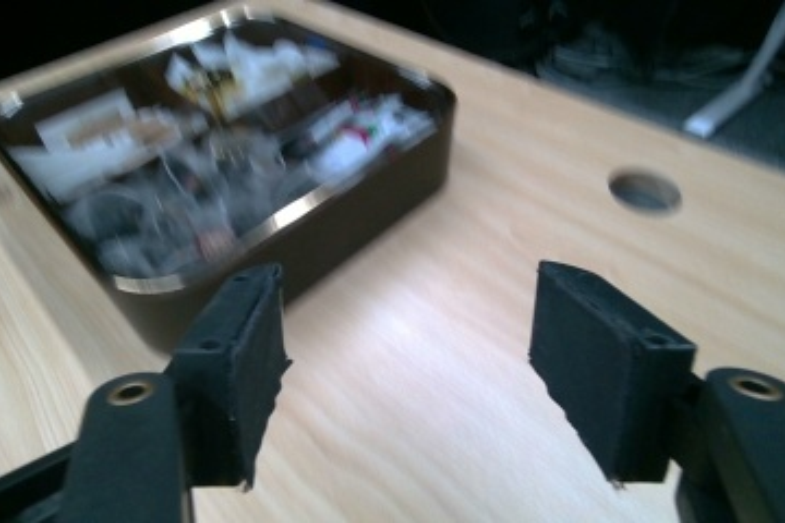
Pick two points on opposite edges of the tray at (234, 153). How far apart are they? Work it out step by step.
Physical size: about 25.6 cm
Opposite edges: (61, 234), (439, 81)
Size in the image = sqrt((439 - 61)^2 + (234 - 81)^2) = 408 px
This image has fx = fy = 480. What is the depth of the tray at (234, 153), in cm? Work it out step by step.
Distance = focal length * physical size / size in the image = 480 * 25.6 / 408 = 30.1 cm
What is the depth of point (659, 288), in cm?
28.8
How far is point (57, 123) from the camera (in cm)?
35.2
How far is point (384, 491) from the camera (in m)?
0.22
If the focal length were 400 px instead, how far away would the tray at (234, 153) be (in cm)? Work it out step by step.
Distance = focal length * physical size / size in the image = 400 * 25.6 / 408 = 25.1 cm
